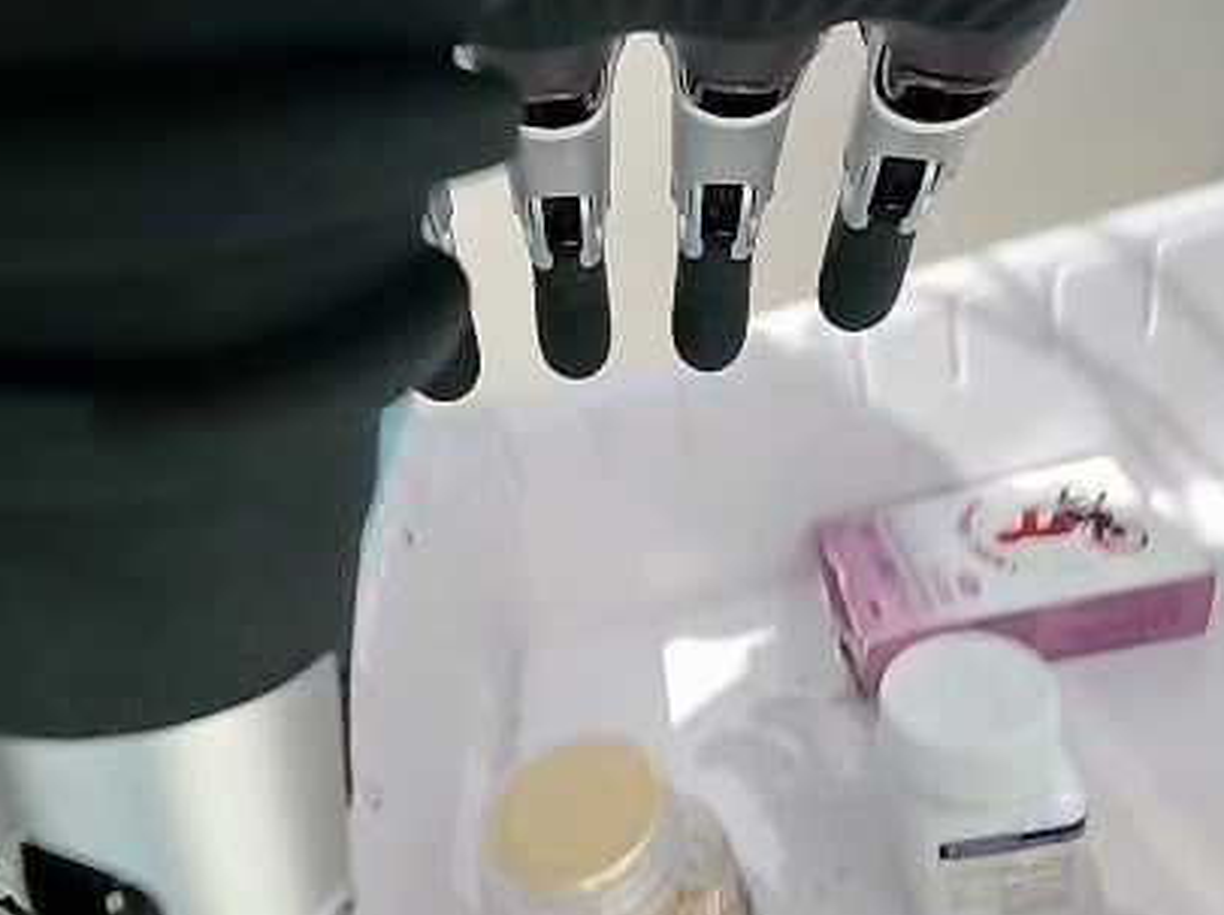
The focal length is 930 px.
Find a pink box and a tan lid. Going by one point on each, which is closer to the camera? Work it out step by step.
Pink box: pixel (1053, 560), depth ≈ 29.5 cm
Tan lid: pixel (575, 816), depth ≈ 17.7 cm
Compare the depths: 17.7 < 29.5
Closer to the camera: tan lid
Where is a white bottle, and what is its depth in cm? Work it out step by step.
Position in the image: (980, 780)
Edges: (892, 807), (1071, 764)
Apparent span = √((1071 − 892)² + (807 − 764)²) = 184 px
True span ≈ 3.9 cm
Distance = focal length × true span ÷ apparent span = 930 × 3.9 ÷ 184 = 19.7 cm
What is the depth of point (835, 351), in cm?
31.8
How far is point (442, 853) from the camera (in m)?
0.244
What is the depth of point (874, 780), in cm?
27.0
